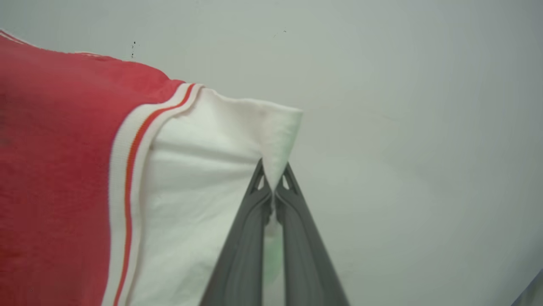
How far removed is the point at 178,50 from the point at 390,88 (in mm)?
457

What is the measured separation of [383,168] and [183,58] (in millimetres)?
509

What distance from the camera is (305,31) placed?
418 mm

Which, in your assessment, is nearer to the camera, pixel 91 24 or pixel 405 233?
pixel 91 24

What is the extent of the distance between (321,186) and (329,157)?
0.073 metres

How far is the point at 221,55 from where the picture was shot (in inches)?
16.90

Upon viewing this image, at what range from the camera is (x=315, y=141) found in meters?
0.467

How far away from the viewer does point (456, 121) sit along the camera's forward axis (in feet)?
1.474

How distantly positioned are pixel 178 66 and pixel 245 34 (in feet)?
0.509

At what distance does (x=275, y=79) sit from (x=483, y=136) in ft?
1.633

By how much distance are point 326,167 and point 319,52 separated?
25.1 centimetres

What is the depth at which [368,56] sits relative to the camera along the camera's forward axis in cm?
42.5

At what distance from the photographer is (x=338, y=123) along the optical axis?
0.457 meters

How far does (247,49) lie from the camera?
16.79 inches

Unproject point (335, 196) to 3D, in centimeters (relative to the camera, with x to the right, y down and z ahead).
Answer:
(15.7, 10.9, 49.7)

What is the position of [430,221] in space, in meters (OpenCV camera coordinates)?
(0.407, 0.178, 0.511)

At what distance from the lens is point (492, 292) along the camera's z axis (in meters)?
0.554

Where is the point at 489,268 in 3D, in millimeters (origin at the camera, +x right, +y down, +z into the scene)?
(580, 311, 505)

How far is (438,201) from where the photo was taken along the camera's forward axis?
0.497m

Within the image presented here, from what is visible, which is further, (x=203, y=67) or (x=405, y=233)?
(x=405, y=233)
